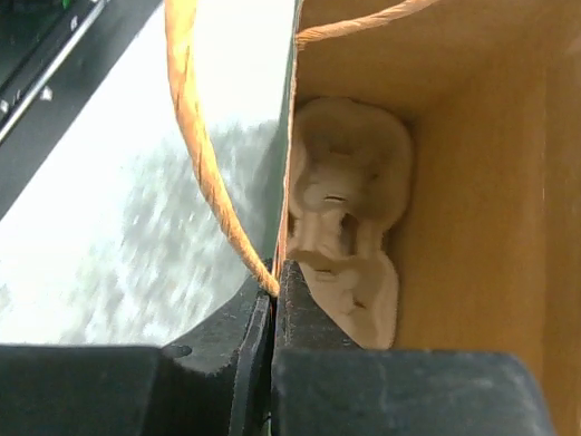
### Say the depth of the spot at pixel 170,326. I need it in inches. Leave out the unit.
14.0

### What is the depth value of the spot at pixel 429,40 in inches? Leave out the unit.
9.3

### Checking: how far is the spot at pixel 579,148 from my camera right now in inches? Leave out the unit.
6.9

